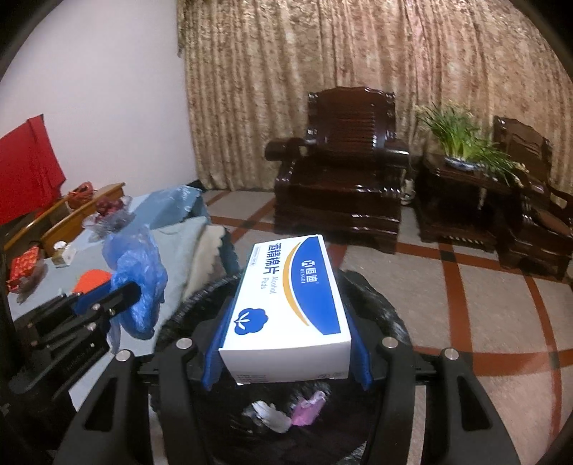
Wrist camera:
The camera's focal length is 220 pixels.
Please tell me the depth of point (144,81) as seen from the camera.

1452mm

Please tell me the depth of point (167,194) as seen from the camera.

986mm

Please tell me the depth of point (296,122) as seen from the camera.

1835mm

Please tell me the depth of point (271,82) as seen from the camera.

1693mm

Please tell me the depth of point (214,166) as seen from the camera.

2421mm

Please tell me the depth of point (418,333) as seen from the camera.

726mm

